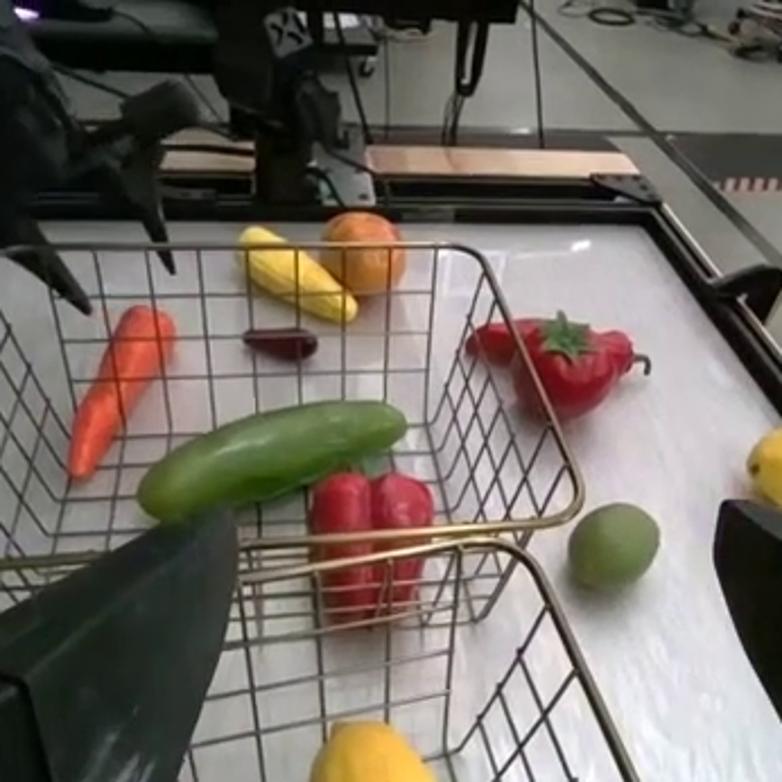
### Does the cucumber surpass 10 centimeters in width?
No

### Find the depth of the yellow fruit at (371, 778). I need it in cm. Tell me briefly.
28.1 centimeters from the camera.

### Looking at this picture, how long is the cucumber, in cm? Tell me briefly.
Probably 15.8 centimeters.

